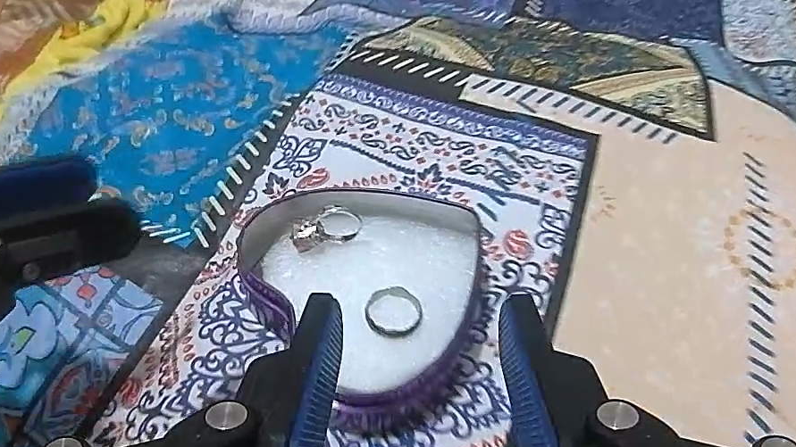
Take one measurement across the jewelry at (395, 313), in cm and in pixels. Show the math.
Real size ≈ 2.2 cm
Edges: (370, 296), (417, 327)
Size in pixels = sqrt((417 - 370)^2 + (327 - 296)^2) = 56 px
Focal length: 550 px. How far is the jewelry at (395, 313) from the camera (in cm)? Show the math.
Distance = focal length * real size / size in pixels = 550 * 2.2 / 56 = 21.6 cm
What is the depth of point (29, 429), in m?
0.190
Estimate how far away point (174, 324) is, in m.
0.239
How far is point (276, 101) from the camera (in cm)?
35.6
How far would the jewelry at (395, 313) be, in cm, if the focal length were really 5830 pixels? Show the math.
Distance = focal length * real size / size in pixels = 5830 * 2.2 / 56 = 229.0 cm
